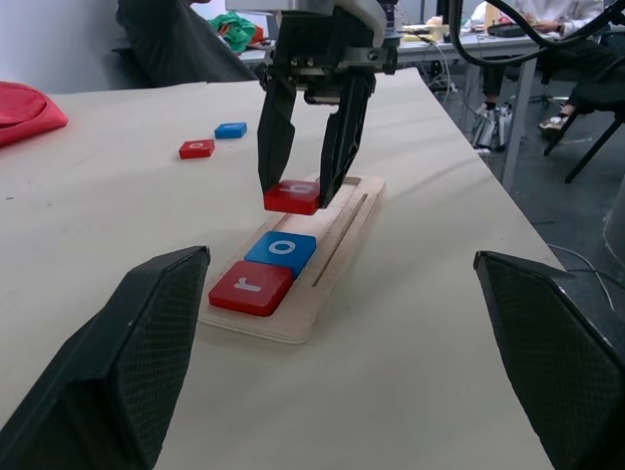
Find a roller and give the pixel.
not in this picture

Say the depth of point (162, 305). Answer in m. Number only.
0.072

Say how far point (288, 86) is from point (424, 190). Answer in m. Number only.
0.140

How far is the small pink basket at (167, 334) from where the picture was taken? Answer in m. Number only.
small pink basket not visible

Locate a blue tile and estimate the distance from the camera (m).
(231, 129), 0.457 m

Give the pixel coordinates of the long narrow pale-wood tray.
(335, 246)

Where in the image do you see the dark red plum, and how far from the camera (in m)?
no dark red plum in view

